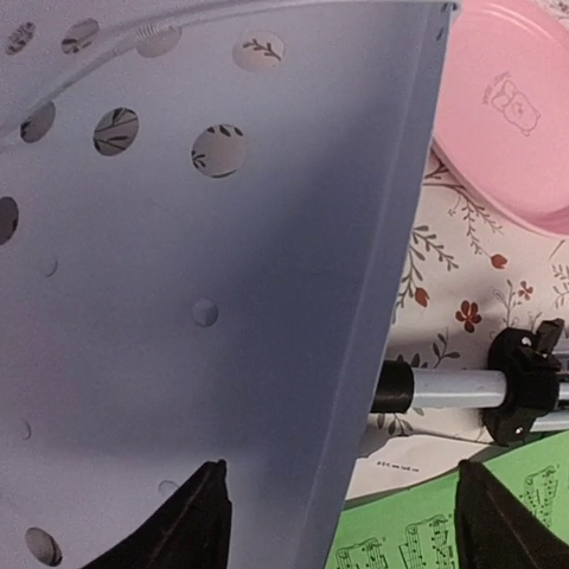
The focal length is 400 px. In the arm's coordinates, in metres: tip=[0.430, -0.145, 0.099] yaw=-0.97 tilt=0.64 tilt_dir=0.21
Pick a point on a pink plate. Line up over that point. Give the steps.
Pink plate: at (530, 130)
Spot straight below the gripper: (317, 452)
Error right in the image ≈ 0.159 m
Error up in the image ≈ 0.172 m
Image right, in the arm's axes = (cos(yaw), sin(yaw)) = (cos(-0.97), sin(-0.97)) = (0.565, -0.825)
Image up, in the arm's axes = (-sin(yaw), cos(yaw)) = (0.825, 0.565)
Move = error right * image right + error up * image up = 0.159 * (0.565, -0.825) + 0.172 * (0.825, 0.565) = (0.232, -0.034) m
Target = tip + move = (0.430, -0.145) + (0.232, -0.034) = (0.662, -0.179) m
Distance to move = sqrt(0.232^2 + (-0.034)^2) = 0.234 m
Lined up to begin with (within 0.02 m)? 0.234 >= 0.02, so no
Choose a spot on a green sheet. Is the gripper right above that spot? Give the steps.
Green sheet: at (404, 530)
Spot straight below the gripper: (317, 452)
Error right in the image ≈ 0.061 m
Error up in the image ≈ -0.071 m
Image right, in the arm's axes = (cos(yaw), sin(yaw)) = (cos(-0.97), sin(-0.97)) = (0.565, -0.825)
Image up, in the arm's axes = (-sin(yaw), cos(yaw)) = (0.825, 0.565)
Move = error right * image right + error up * image up = 0.061 * (0.565, -0.825) + (-0.071) * (0.825, 0.565) = (-0.024, -0.090) m
Target = tip + move = (0.430, -0.145) + (-0.024, -0.090) = (0.406, -0.235) m
Distance to move = sqrt((-0.024)^2 + (-0.090)^2) = 0.093 m
Lined up (within 0.02 m)? 0.093 >= 0.02, so no
